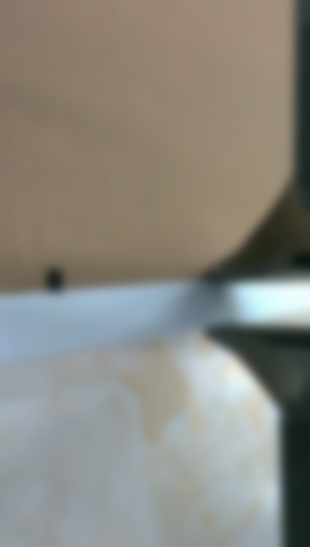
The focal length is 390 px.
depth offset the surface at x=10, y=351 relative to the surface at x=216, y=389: -4.1 centimeters
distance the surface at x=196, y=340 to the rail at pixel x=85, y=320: 5.3 centimeters
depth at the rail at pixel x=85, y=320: 13.2 centimeters
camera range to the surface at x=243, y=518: 14.9 centimeters
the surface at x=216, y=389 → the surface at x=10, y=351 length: 8.7 centimeters
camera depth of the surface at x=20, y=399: 12.0 centimeters
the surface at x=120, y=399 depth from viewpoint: 13.7 centimeters
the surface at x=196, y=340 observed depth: 16.4 centimeters
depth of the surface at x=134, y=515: 12.7 centimeters
